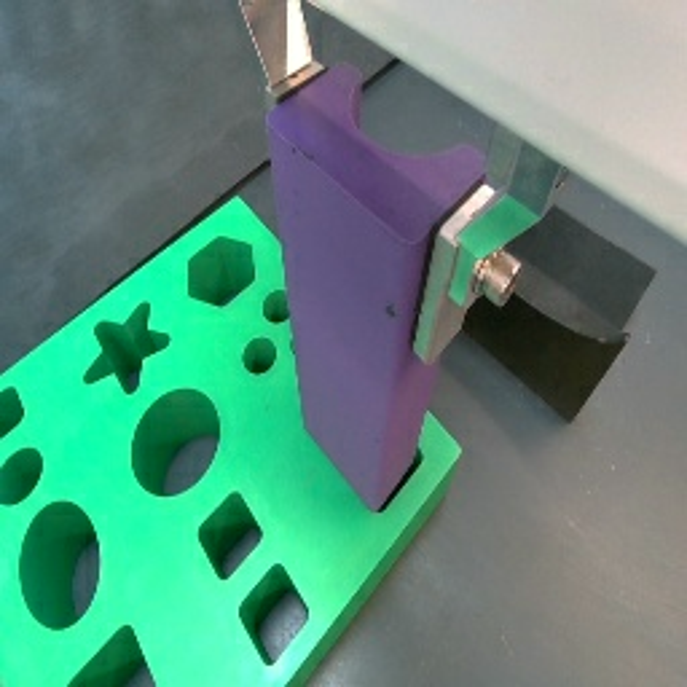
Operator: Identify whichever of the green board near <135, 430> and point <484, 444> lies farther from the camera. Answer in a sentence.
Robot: Given the green board near <135, 430> and point <484, 444>, the farther one from the lens is point <484, 444>.
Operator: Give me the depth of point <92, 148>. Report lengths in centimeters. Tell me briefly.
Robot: From the lens, point <92, 148> is about 35 centimeters away.
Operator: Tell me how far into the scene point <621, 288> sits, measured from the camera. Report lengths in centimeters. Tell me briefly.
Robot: In camera coordinates, point <621, 288> has a depth of 32 centimeters.
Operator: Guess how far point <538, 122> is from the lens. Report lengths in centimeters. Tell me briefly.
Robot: Measured from the camera, point <538, 122> is 7 centimeters away.
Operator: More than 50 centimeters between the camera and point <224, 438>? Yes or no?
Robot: No
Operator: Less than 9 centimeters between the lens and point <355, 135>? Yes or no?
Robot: No
